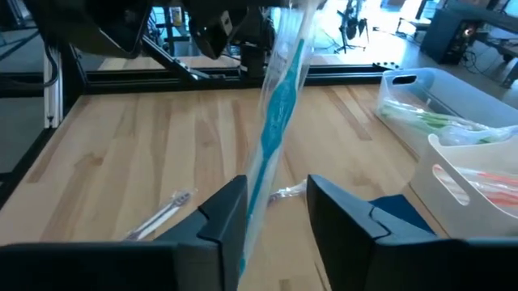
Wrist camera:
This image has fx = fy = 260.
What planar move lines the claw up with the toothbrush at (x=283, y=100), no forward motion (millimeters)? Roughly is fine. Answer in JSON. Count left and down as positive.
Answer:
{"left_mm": -1, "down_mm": -31}
